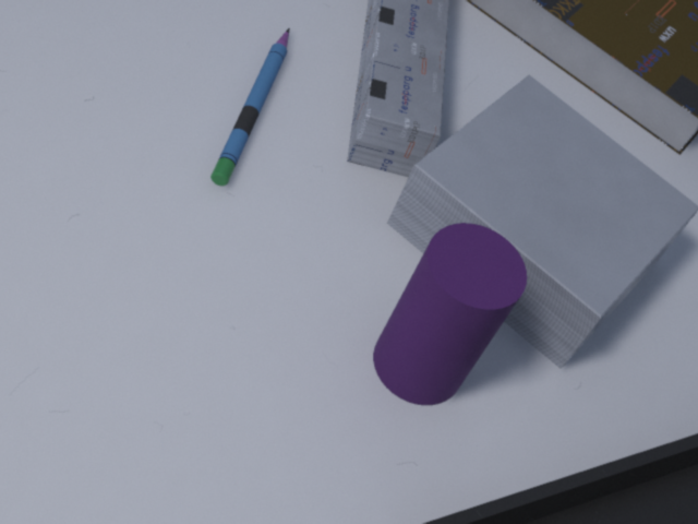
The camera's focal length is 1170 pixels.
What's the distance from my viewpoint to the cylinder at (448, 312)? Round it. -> 21 in.
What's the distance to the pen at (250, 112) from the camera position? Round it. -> 27 in.
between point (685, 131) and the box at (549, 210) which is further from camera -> Point (685, 131).
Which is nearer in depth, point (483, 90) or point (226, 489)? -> Point (226, 489).
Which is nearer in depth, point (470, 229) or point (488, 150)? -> Point (470, 229).
